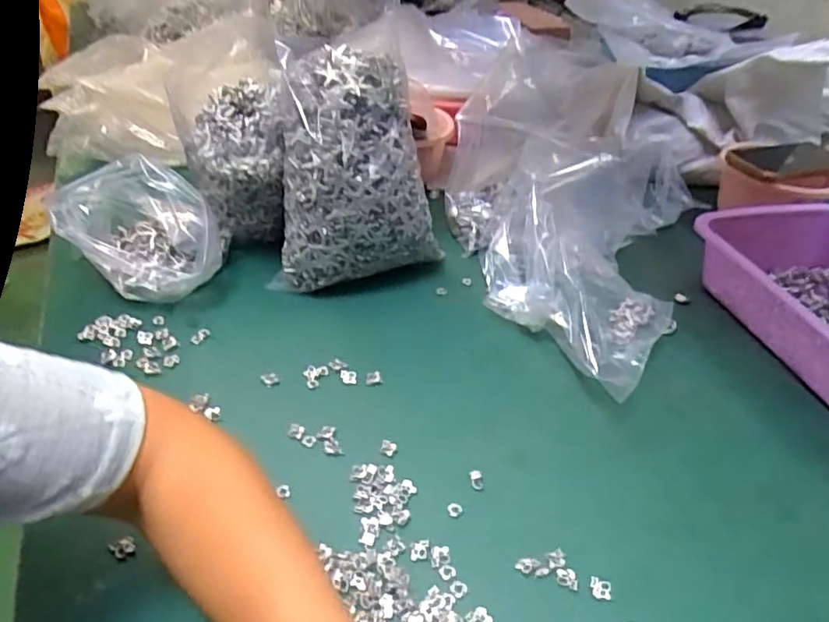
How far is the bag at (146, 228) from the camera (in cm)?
60.0
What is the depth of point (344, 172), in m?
0.549
